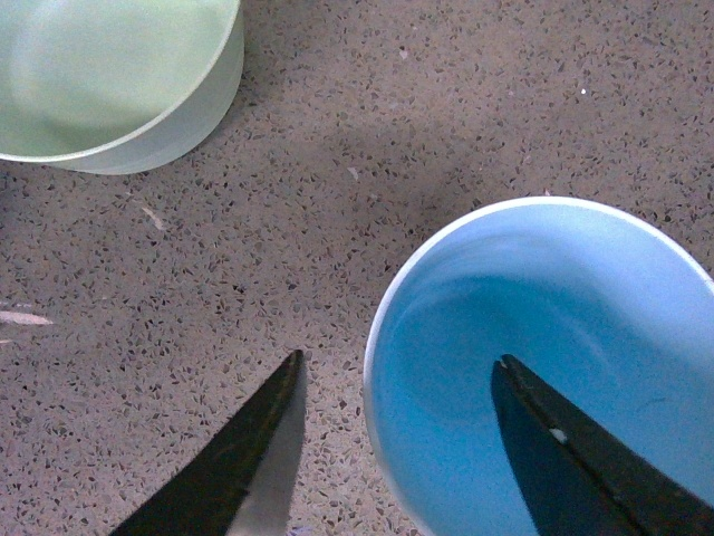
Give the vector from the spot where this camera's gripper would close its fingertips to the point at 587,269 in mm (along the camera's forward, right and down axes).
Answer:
(12, 50, -23)

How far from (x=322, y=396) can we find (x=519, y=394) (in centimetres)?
9.4

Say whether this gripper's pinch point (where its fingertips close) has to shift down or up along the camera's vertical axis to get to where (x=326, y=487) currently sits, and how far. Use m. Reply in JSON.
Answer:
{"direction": "down", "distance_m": 0.056}

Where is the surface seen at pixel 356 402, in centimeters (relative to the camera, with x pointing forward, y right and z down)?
(16.5, 0.0, 4.8)

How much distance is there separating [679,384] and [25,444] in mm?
208

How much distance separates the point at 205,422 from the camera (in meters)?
0.16

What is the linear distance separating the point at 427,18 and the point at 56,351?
0.20 metres

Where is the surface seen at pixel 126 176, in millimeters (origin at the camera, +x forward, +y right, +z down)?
(179, -93, -39)

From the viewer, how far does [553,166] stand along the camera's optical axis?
0.18 m

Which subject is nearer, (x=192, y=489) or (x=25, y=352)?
(x=192, y=489)

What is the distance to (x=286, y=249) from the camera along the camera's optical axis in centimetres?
17.5

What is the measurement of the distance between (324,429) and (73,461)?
93 mm

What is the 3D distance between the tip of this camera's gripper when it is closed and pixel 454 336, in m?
0.07

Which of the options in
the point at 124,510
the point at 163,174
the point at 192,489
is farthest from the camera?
the point at 163,174

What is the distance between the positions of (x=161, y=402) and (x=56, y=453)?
4.2 centimetres

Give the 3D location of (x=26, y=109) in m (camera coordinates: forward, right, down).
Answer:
(0.172, -0.129, -0.064)

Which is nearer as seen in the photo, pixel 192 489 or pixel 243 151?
pixel 192 489

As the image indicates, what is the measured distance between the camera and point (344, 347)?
0.17m

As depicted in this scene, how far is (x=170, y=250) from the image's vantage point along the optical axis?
0.17 m

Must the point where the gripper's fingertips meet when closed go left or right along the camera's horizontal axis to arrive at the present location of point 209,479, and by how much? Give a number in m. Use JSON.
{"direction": "left", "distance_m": 0.030}

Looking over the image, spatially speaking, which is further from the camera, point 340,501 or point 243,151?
point 243,151

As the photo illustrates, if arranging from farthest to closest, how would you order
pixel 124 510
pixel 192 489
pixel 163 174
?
pixel 163 174
pixel 124 510
pixel 192 489

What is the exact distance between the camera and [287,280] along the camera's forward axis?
173mm

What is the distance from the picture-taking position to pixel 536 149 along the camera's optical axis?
182 mm

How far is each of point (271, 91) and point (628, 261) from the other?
0.490 feet

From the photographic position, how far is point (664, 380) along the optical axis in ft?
0.33

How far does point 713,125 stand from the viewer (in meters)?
0.18
